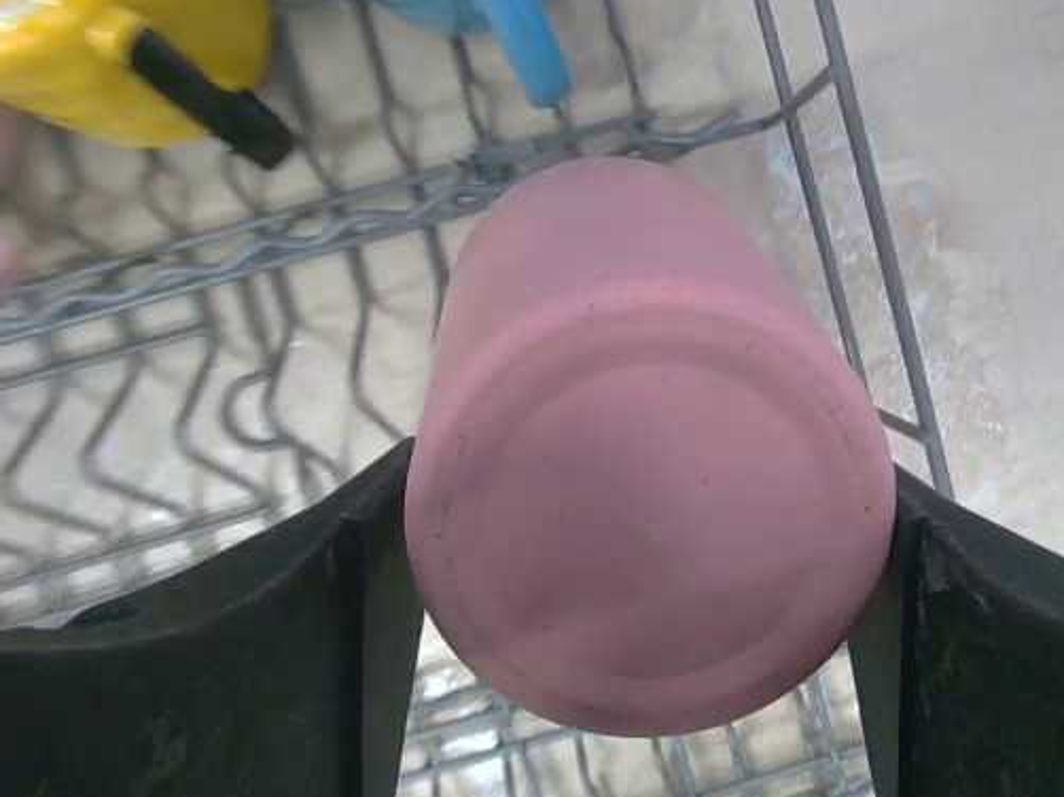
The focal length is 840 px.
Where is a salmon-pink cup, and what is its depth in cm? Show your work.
Location: (653, 486)
Opposite edges: (427, 406), (893, 501)
Apparent span = sqrt((893 - 427)**2 + (501 - 406)**2) = 476 px
Actual span ~ 6.0 cm
Depth = focal length * actual span / apparent span = 840 * 6.0 / 476 = 10.6 cm
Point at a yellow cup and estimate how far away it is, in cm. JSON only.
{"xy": [107, 3], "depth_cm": 21.0}
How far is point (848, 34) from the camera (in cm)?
30.7
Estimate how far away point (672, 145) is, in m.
0.306
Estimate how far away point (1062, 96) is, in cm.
31.3
